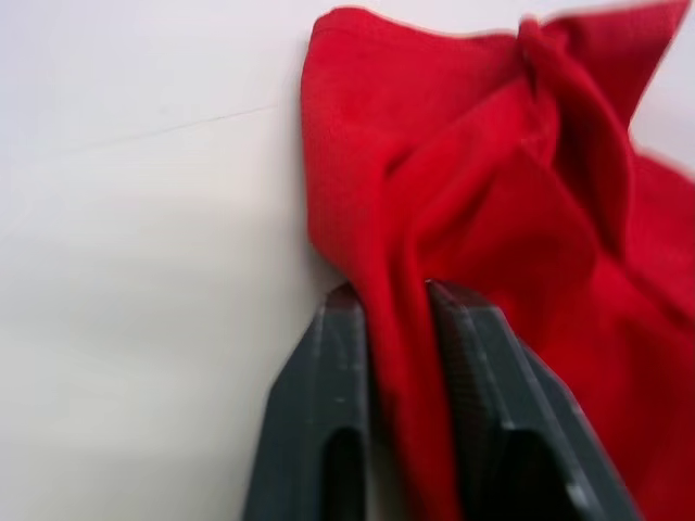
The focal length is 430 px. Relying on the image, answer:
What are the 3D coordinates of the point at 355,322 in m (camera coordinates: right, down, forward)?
(0.001, 0.010, 0.068)

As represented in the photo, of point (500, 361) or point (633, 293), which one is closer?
point (500, 361)

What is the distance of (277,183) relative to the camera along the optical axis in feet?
0.408

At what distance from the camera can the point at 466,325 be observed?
0.067m

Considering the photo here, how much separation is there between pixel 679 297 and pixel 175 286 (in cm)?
12.6

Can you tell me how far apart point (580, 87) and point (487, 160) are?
45mm

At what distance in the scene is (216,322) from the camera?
0.098 meters

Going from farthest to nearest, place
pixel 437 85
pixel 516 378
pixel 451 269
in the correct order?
pixel 437 85
pixel 451 269
pixel 516 378

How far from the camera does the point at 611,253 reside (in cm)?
11.6

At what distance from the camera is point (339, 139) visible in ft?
0.374

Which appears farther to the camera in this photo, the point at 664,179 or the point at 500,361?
the point at 664,179

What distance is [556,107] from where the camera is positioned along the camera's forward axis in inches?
5.05

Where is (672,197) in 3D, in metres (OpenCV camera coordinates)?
(0.097, -0.019, 0.126)

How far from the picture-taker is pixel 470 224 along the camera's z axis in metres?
0.106

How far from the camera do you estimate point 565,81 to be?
0.129m

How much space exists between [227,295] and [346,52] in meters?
0.103

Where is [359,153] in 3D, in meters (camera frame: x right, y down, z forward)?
(0.003, -0.027, 0.108)

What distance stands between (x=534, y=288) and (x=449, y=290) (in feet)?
0.114

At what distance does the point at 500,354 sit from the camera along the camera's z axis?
0.064 m

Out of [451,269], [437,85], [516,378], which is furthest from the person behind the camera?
[437,85]

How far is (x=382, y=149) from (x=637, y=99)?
0.096 m

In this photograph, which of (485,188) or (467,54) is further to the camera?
(467,54)

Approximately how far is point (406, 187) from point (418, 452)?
6.2 centimetres
